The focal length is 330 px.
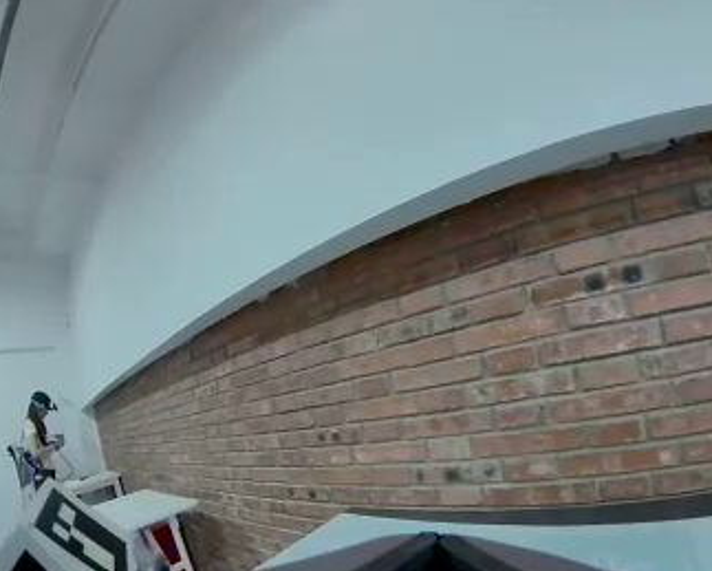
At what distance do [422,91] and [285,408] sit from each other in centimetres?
93.2

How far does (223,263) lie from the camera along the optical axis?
106.3cm

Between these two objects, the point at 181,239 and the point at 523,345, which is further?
the point at 181,239

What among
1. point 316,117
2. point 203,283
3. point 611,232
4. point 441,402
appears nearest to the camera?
point 611,232

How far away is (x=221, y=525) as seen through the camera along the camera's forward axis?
1.316 metres

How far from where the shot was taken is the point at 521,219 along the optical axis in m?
0.631

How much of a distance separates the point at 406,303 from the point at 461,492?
0.465m

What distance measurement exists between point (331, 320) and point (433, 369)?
1.086 feet

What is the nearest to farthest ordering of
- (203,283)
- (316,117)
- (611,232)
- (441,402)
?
(611,232) → (441,402) → (316,117) → (203,283)

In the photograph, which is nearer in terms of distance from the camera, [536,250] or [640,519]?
[640,519]

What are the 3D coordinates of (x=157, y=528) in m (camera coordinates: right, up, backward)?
(-0.945, -0.978, -1.169)

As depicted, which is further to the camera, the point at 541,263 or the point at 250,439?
the point at 250,439

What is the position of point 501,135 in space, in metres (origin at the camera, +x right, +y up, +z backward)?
(0.236, 0.272, -0.543)

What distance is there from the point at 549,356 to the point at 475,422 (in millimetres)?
217

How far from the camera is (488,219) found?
67.7cm

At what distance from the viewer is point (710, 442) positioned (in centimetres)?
32.5

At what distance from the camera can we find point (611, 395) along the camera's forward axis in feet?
1.523

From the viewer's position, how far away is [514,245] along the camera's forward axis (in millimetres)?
632

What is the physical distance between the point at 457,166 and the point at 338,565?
0.624 metres

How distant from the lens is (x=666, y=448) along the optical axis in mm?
376

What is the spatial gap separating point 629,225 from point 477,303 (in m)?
0.338

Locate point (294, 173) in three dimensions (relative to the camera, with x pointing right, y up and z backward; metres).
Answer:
(-0.159, 0.285, -0.880)

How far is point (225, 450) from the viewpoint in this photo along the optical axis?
126.5cm
